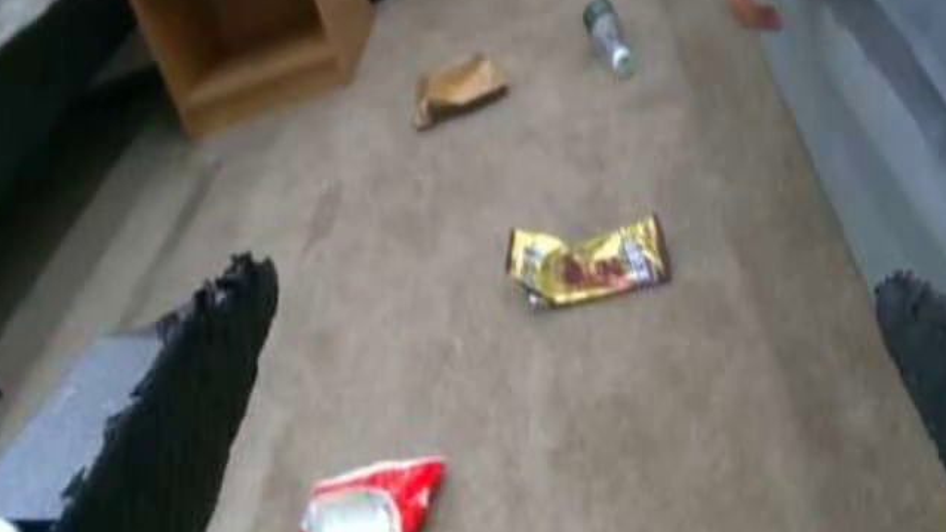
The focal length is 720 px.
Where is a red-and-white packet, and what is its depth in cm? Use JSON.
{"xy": [368, 519], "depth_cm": 73.3}
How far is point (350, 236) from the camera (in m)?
1.169
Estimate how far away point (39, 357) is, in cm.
121.5
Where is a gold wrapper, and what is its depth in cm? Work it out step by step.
Pixel: (589, 263)
Edge pixels: (507, 271), (667, 254)
Span in pixels = sqrt((667 - 507)^2 + (271 - 254)^2) = 161 px
Physical span ≈ 19.8 cm
Depth = focal length * physical span / span in pixels = 720 * 19.8 / 161 = 88.5 cm
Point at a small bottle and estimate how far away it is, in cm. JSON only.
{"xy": [610, 34], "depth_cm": 125.3}
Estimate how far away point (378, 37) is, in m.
1.719
